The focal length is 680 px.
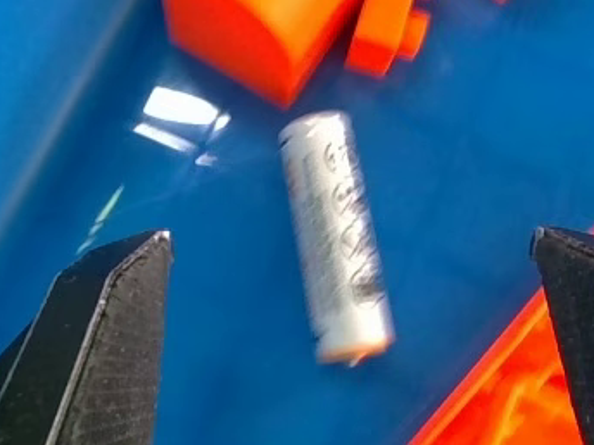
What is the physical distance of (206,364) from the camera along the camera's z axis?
0.431 feet

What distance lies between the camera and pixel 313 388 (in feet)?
0.43

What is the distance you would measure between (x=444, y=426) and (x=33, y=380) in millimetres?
79

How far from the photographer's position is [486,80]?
0.15 meters

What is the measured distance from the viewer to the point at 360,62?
0.15m

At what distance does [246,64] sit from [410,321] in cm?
6.1

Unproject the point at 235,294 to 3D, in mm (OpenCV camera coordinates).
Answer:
(-12, 14, 136)

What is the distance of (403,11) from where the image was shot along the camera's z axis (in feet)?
0.47

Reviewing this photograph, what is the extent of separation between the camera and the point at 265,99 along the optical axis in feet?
0.48

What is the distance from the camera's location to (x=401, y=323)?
0.449 feet

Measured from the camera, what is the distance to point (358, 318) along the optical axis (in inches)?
4.87

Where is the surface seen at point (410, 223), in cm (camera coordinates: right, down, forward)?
(2.3, 0.0, 14.4)

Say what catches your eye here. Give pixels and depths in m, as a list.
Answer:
- battery [334, 235]: 0.129 m

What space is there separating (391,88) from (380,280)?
0.04 m

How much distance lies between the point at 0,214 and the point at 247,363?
5.6cm
